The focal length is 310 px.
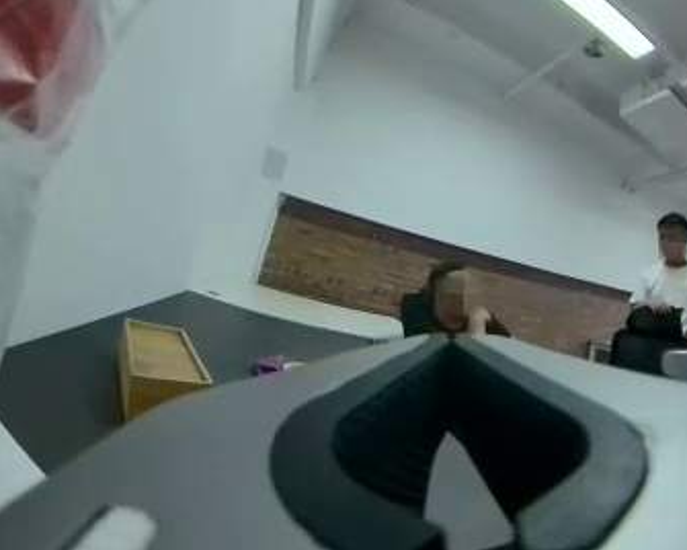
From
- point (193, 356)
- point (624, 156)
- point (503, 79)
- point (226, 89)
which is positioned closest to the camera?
point (193, 356)

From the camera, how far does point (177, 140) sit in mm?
808

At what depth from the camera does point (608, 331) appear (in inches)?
112.63

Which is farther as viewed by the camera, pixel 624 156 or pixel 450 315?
pixel 624 156

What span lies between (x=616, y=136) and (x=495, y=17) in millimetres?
1960

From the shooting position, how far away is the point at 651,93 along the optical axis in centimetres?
126.4

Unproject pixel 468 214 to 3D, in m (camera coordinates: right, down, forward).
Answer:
(1.013, -0.476, 2.378)

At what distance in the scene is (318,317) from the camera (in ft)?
5.575

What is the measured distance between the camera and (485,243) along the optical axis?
2420 mm

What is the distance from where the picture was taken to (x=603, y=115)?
81.50 inches

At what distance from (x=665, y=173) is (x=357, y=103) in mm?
3706

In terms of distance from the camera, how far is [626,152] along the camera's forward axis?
2396 mm

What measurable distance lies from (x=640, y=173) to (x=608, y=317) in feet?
6.391

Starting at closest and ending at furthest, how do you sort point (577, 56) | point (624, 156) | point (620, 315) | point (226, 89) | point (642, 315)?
1. point (226, 89)
2. point (642, 315)
3. point (577, 56)
4. point (624, 156)
5. point (620, 315)

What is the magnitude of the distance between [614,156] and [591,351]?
239.4cm

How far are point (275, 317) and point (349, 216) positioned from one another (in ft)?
3.877

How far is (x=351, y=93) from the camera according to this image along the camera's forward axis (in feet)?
7.116

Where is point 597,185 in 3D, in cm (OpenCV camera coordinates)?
(280.6, -88.0, 257.8)

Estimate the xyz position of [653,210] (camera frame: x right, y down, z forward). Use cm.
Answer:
(412.3, -62.9, 277.3)

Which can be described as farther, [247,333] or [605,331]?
[605,331]

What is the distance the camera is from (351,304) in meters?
2.417

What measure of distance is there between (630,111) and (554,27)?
0.976m
